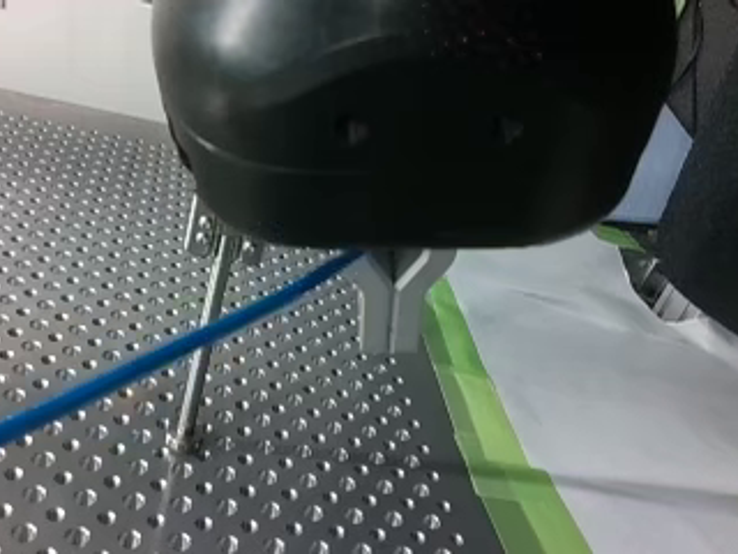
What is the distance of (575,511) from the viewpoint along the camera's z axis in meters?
0.379

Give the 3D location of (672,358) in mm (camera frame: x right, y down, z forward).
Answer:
(266, 72, 629)

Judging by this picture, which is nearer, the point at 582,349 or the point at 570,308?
the point at 582,349

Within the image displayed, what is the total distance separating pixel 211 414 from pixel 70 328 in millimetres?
99

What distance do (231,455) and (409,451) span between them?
99 millimetres

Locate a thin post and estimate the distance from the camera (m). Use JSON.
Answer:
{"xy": [192, 388], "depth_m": 0.317}

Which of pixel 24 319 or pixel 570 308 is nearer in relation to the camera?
pixel 24 319

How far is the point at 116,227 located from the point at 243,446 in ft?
0.750

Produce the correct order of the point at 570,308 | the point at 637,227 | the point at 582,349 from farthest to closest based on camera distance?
the point at 637,227, the point at 570,308, the point at 582,349

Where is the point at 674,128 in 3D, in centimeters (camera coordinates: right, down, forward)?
(44.3, -21.6, 105.1)

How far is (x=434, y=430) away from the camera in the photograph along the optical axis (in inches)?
15.83

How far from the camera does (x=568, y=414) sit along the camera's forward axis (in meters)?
0.468

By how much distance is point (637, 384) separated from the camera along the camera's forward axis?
1.794 feet

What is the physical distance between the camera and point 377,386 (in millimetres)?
423

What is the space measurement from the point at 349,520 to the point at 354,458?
0.139 feet

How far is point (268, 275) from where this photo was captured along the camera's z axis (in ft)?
1.643

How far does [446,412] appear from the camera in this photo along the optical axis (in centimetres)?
42.2

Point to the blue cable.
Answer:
(72,400)

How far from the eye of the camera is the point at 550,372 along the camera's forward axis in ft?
1.685
